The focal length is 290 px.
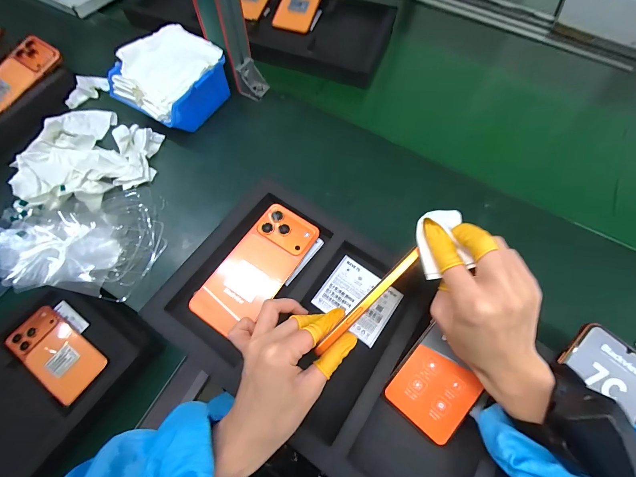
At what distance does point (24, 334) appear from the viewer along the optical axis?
0.453 meters

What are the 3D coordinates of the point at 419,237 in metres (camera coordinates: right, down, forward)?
(0.090, -0.001, 0.252)

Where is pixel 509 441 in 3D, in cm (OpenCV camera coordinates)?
(15.2, 16.2, 22.7)

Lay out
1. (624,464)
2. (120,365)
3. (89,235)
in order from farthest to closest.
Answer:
(120,365) > (89,235) > (624,464)

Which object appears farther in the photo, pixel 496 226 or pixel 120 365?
pixel 120 365

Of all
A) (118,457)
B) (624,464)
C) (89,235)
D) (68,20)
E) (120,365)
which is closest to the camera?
(624,464)

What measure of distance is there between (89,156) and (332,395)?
44.6 cm

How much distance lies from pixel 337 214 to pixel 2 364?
0.555 metres

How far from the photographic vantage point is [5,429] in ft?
1.323

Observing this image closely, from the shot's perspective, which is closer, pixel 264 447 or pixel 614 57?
pixel 264 447

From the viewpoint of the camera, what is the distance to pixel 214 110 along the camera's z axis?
444mm

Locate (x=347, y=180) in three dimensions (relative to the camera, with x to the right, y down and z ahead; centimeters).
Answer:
(4.6, -9.2, 45.1)

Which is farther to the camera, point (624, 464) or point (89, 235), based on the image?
point (89, 235)

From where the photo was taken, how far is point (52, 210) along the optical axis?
0.378 meters

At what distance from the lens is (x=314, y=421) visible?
291mm

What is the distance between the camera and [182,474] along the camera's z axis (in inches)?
8.17

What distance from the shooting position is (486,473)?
256 millimetres

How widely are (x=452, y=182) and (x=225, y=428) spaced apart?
0.434 m

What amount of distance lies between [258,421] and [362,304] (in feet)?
0.402

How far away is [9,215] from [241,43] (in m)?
0.376

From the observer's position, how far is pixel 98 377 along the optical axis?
43.8 centimetres

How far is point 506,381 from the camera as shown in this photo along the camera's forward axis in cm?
22.8

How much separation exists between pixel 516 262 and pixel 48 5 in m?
0.800
